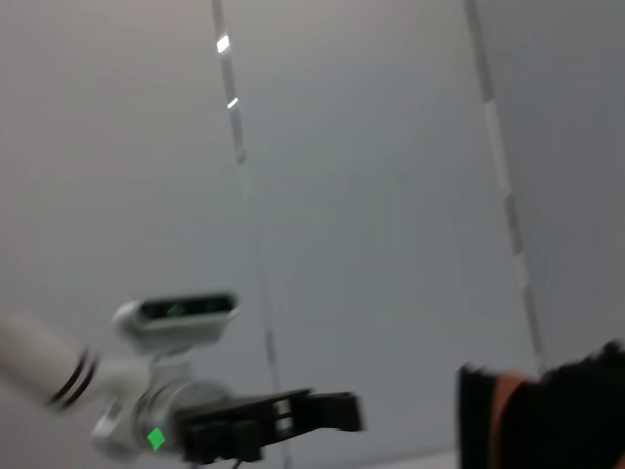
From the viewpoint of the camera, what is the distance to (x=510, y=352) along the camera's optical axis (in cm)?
89.8

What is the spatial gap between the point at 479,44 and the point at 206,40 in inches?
16.95

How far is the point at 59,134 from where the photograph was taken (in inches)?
32.28

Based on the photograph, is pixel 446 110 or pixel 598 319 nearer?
pixel 598 319

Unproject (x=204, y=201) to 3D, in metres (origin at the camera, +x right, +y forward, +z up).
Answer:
(-0.165, 0.849, 0.049)

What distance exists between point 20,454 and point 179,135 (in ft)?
1.55

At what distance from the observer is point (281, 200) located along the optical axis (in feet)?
2.85

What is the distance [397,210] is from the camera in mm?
899

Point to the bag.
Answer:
(566,411)

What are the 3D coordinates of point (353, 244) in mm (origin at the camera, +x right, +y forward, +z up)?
(51, 881, -13)

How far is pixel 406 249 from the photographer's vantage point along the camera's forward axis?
89.4cm

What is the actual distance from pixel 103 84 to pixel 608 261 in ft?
2.35

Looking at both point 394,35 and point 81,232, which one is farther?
point 394,35

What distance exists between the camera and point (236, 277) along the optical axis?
0.85 metres

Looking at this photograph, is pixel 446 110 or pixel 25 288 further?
pixel 446 110

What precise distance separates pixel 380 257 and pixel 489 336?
205 millimetres

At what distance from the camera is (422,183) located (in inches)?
35.86

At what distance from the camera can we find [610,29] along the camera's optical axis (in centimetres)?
70.1
